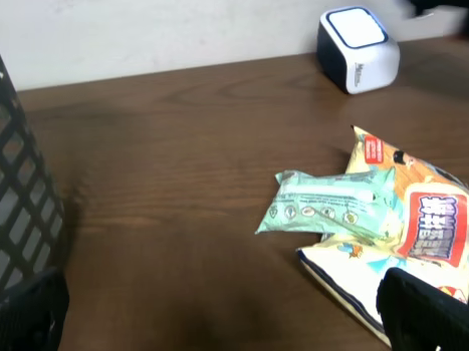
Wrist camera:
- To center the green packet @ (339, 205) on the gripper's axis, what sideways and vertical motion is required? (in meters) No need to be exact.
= right by 0.10, then down by 0.08
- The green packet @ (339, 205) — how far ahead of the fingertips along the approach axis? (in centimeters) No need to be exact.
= 17
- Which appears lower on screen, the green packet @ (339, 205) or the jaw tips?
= the jaw tips
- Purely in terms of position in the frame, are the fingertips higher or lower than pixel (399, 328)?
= higher
